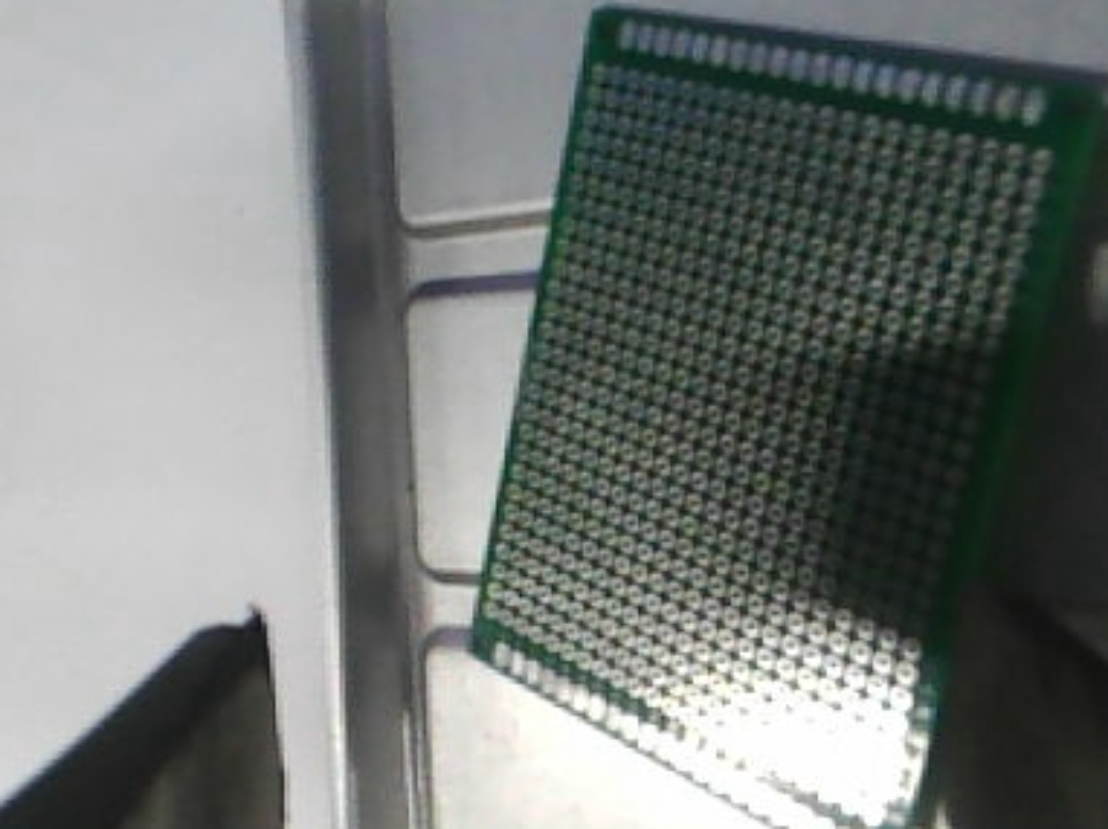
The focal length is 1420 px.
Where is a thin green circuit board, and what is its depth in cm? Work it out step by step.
Pixel: (807, 244)
Opposite edges: (666, 764), (862, 45)
Span in the image = √((862 - 666)² + (764 - 45)²) = 745 px
True span ≈ 8.2 cm
Distance = focal length × true span / span in the image = 1420 × 8.2 / 745 = 15.6 cm
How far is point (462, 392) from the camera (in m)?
0.180
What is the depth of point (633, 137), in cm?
16.2
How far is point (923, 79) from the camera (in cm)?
14.2
